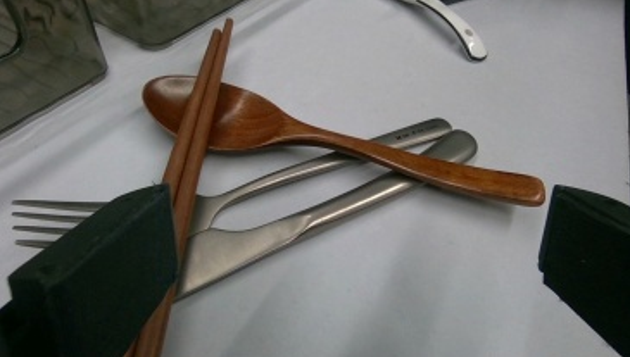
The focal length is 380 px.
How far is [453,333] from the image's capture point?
0.441 ft

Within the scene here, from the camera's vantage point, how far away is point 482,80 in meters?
0.240

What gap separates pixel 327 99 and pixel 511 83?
12.9cm

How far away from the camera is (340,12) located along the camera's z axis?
27.3 centimetres

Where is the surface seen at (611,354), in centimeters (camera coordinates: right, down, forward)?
(11.0, 6.5, 13.6)

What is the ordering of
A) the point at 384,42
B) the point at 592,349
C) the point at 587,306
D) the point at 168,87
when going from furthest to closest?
the point at 384,42 → the point at 168,87 → the point at 592,349 → the point at 587,306

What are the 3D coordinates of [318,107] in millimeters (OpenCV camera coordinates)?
(2, -38, 203)

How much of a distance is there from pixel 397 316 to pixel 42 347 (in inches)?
4.34

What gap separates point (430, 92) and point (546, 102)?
0.078m

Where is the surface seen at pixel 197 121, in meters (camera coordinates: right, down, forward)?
(-0.051, -0.025, 0.163)

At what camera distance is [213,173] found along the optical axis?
0.166 meters

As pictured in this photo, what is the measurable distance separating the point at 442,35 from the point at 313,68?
0.112 meters

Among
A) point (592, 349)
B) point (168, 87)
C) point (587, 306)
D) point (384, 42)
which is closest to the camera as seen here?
point (587, 306)

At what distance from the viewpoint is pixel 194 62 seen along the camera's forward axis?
0.703 feet

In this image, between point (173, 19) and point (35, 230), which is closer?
point (35, 230)

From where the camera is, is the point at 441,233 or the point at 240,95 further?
the point at 240,95

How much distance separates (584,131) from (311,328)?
0.203 m

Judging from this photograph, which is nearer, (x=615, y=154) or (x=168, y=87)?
(x=168, y=87)

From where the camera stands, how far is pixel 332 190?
168mm

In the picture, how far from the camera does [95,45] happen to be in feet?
0.604

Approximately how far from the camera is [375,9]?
282mm

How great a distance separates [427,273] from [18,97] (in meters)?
0.187

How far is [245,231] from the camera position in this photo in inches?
5.78
